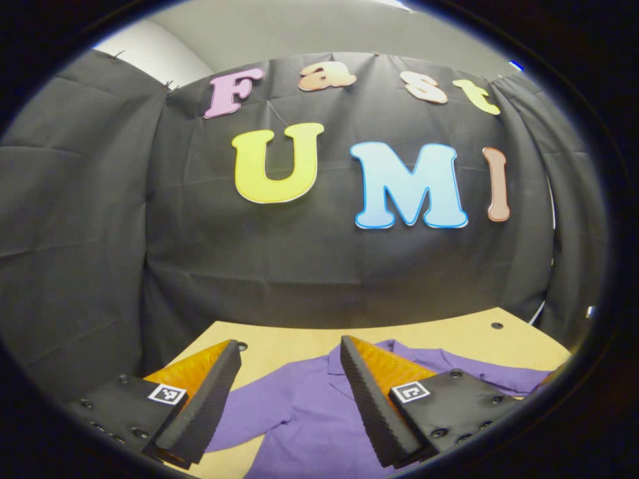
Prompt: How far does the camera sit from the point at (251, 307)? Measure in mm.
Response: 706 mm.

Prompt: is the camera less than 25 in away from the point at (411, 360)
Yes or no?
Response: Yes.

